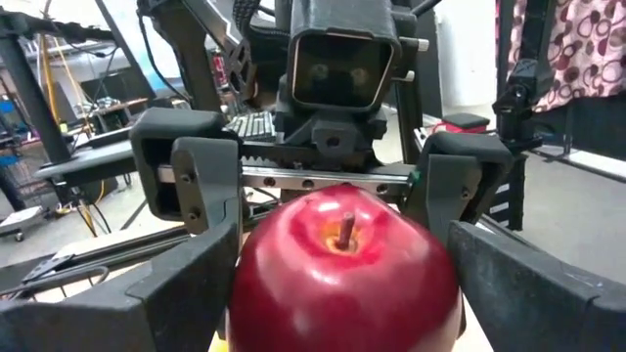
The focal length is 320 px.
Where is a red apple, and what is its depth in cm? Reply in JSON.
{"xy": [346, 287], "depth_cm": 7.9}
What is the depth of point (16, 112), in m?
3.50
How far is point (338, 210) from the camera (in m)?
0.10
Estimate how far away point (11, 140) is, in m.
3.25
